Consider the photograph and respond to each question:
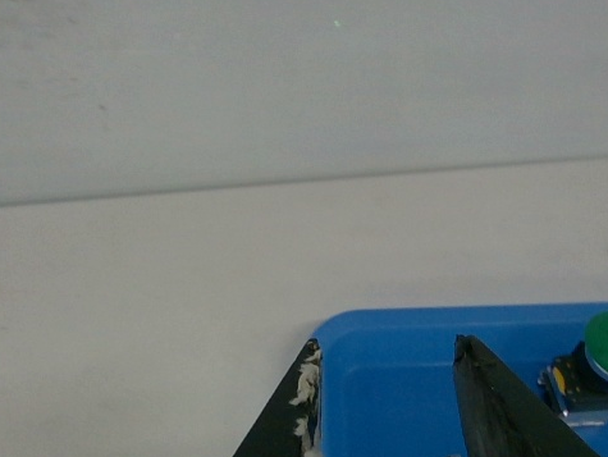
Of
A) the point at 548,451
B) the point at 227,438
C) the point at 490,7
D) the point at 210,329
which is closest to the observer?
the point at 548,451

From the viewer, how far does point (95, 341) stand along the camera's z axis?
0.332 metres

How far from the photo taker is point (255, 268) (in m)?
0.369

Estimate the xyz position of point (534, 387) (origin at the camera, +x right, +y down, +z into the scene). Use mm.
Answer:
(135, 93, 291)

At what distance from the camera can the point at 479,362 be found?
87 millimetres

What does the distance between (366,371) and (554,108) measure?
0.948ft

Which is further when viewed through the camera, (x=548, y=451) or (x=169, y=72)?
(x=169, y=72)

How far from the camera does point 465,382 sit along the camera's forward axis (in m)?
0.093

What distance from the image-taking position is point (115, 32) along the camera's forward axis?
37.7 cm

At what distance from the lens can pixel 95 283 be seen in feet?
1.196

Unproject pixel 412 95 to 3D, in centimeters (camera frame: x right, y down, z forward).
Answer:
(8.8, -10.7, 41.7)

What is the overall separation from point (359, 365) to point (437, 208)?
0.518ft

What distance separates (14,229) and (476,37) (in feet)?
1.235

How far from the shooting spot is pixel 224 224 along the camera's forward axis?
39.9 cm

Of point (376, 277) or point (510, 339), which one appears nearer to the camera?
point (510, 339)

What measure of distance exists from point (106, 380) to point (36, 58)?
0.232m

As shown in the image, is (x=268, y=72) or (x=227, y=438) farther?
(x=268, y=72)

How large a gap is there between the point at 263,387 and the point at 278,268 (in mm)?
91

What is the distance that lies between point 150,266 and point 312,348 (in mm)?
299

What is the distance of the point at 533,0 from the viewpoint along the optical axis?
382mm

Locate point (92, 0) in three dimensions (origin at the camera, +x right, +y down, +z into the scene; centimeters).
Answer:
(-14.1, -15.3, 36.5)

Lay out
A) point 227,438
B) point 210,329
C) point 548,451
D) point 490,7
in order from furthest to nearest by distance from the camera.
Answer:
point 490,7 → point 210,329 → point 227,438 → point 548,451

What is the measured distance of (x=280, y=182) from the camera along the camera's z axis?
447 millimetres
